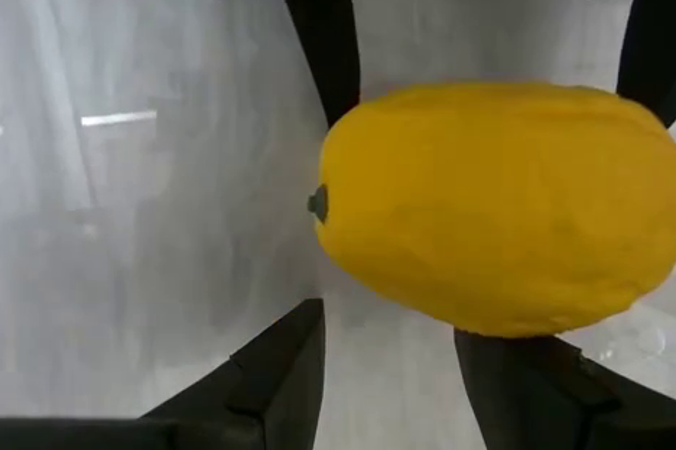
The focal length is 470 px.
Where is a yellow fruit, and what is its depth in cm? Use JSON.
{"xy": [509, 189], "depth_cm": 6.7}
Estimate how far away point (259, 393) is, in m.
0.06
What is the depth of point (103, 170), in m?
0.10
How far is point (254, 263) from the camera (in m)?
0.11
